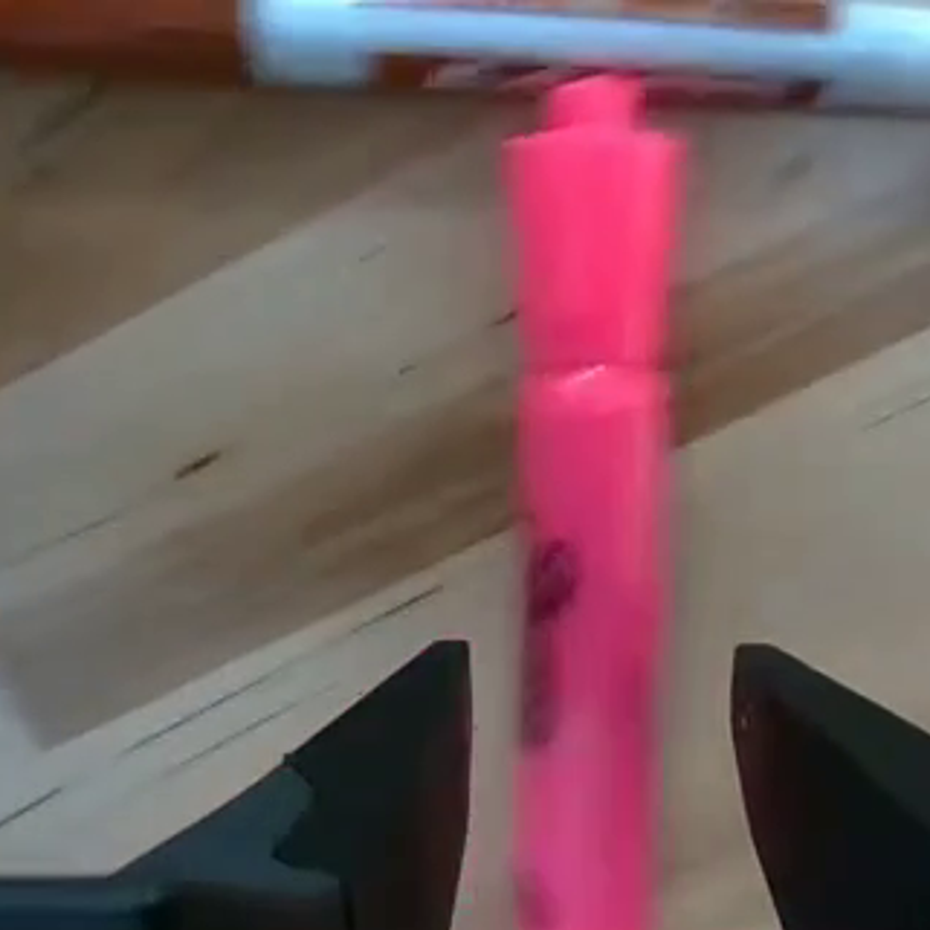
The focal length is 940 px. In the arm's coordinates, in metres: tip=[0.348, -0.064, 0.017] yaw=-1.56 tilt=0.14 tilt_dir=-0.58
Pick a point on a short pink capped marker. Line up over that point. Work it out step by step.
Short pink capped marker: pixel (583, 551)
Where the gripper would land: (618, 693)
Offset right in the picture ≈ -0.005 m
Offset up in the picture ≈ 0.018 m
Picture right, in the arm's axes = (cos(yaw), sin(yaw)) = (cos(-1.56), sin(-1.56)) = (0.011, -1.000)
Picture up, in the arm's axes = (-sin(yaw), cos(yaw)) = (1.000, 0.011)
Move = offset right * picture right + offset up * picture up = -0.005 * (0.011, -1.000) + 0.018 * (1.000, 0.011) = (0.018, 0.005) m
Target = tip + move = (0.348, -0.064) + (0.018, 0.005) = (0.366, -0.059) m
Length of the move = sqrt(0.018^2 + 0.005^2) = 0.019 m
Lined up to begin with (within 0.02 m)? 0.019 < 0.02, so yes
